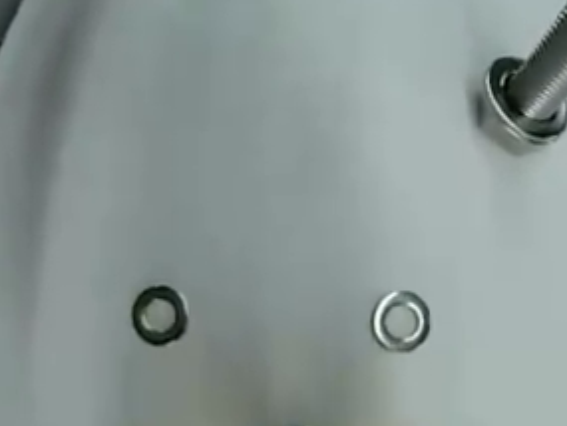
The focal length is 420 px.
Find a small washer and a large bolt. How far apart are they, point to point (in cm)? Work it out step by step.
Small washer: pixel (400, 299), depth ≈ 13.3 cm
Large bolt: pixel (530, 90), depth ≈ 11.7 cm
Difference in the image plane ≈ 8.4 cm
Depth difference = 13.3 - 11.7 = 1.6 cm
Total distance = sqrt(difference in the image plane^2 + depth difference^2) = sqrt(8.4^2 + 1.6^2) = 8.6 cm
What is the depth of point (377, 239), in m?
0.14
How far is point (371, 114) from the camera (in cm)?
14.5
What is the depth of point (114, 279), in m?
0.14
